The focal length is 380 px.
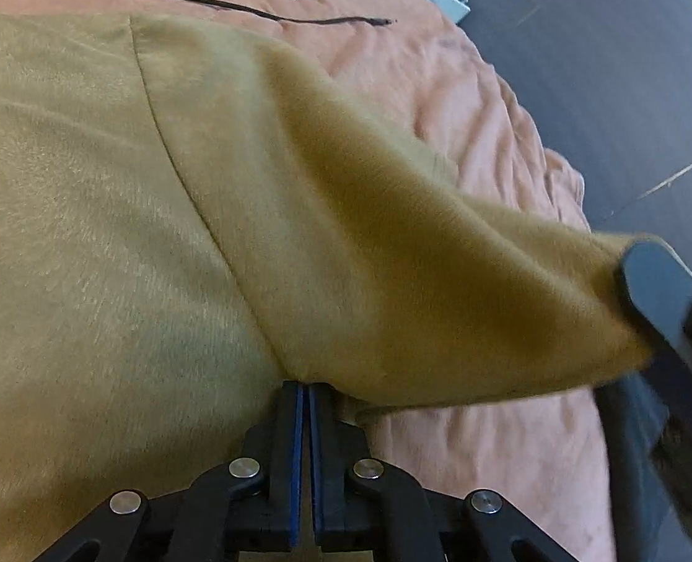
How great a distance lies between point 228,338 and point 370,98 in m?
0.17

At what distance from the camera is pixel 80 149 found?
0.304 ft

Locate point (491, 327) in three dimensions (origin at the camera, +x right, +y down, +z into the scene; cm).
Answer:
(3.8, 1.2, 9.3)

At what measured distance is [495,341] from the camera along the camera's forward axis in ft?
0.30

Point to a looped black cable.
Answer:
(216, 2)

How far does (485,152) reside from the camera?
27.1 centimetres

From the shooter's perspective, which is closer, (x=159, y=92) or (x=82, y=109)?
(x=82, y=109)

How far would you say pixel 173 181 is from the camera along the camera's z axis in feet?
0.35

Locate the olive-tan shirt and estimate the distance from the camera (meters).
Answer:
(39,248), 0.077 meters

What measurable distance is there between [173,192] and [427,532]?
110mm

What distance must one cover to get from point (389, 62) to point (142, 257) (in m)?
0.24

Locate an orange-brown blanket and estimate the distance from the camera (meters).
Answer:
(454, 81), 0.304 meters

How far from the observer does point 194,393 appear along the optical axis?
9.1 cm

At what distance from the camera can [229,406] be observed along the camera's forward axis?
9.6 centimetres

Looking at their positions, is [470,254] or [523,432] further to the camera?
[523,432]

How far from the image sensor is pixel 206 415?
9.1cm

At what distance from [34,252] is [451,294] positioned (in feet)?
0.37

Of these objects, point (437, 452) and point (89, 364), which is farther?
point (437, 452)

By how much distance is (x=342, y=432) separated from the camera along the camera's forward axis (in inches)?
3.42

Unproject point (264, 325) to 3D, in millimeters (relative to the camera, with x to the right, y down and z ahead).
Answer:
(-23, 13, 108)
